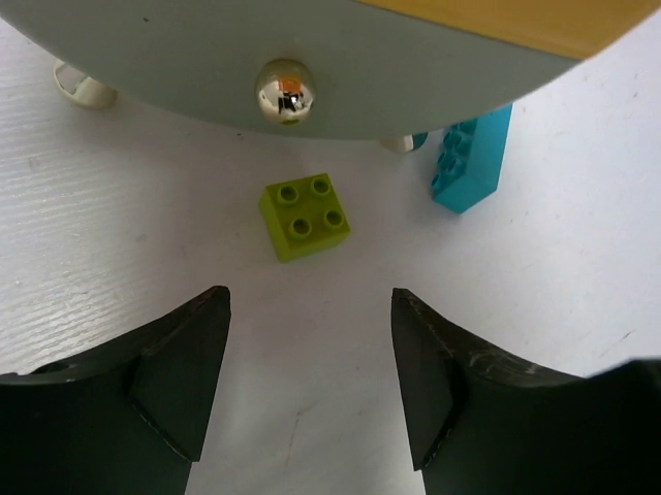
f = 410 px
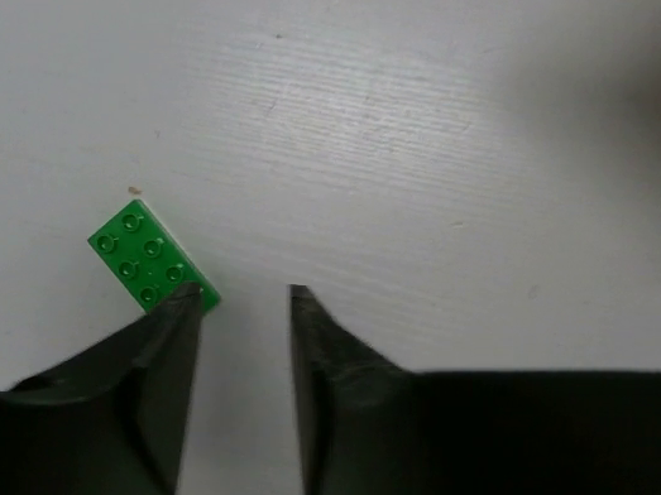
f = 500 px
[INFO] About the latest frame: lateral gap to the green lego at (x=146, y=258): 4.9 cm to the left
